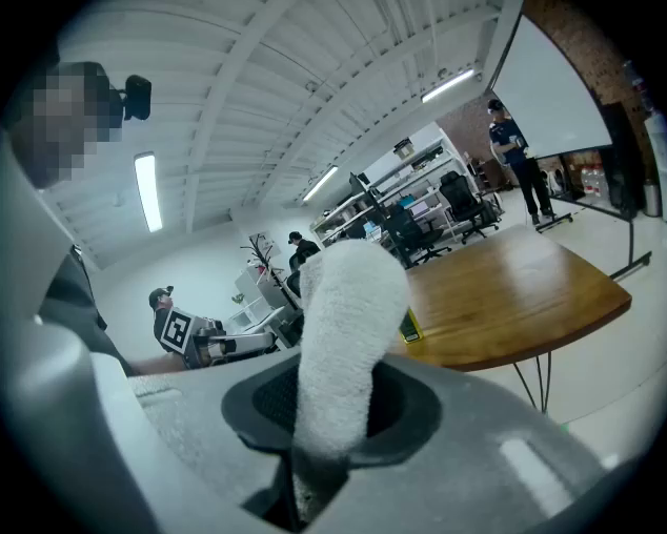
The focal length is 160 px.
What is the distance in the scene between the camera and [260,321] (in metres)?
1.746

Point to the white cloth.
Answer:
(340, 344)

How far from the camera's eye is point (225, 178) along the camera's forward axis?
2108 millimetres

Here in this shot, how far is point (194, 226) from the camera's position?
2.435m

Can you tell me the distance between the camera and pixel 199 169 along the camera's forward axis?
4.728ft

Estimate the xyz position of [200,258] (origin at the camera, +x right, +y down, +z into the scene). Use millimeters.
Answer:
(-2342, -163, 2340)

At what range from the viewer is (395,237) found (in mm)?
2169

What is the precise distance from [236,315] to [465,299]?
2212 mm

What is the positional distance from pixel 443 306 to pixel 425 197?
3.123 m

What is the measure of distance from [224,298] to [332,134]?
3.559 metres

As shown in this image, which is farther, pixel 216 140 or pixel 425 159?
pixel 425 159

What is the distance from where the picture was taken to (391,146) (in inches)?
127.80

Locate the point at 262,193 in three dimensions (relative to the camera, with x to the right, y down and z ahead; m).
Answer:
(-1.503, -1.550, 3.056)

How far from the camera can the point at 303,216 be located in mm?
4444

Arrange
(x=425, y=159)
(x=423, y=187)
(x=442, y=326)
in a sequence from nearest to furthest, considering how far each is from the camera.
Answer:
1. (x=442, y=326)
2. (x=425, y=159)
3. (x=423, y=187)

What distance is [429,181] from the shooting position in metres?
3.673

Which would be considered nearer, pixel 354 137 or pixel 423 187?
pixel 354 137

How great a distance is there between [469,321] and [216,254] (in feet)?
11.040
